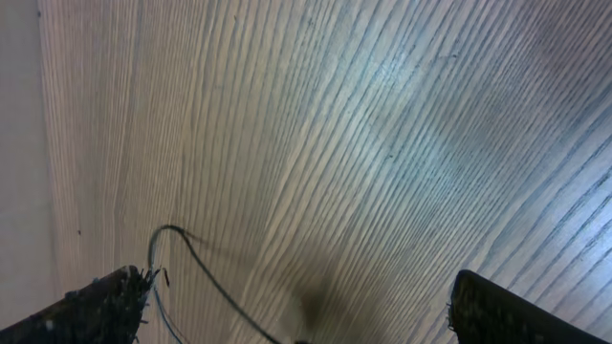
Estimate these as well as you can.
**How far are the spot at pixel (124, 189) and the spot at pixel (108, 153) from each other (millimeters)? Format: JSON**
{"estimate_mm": 51}

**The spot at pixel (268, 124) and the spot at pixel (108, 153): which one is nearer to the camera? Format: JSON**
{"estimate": "spot at pixel (268, 124)"}

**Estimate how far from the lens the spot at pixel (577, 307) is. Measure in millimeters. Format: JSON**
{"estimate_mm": 211}

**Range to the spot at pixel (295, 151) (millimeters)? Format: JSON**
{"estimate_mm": 273}

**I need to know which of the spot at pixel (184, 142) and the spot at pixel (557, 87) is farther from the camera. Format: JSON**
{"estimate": "spot at pixel (184, 142)"}

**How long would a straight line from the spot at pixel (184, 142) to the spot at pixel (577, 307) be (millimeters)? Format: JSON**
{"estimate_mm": 358}

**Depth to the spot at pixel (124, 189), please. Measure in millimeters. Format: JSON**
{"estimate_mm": 404}

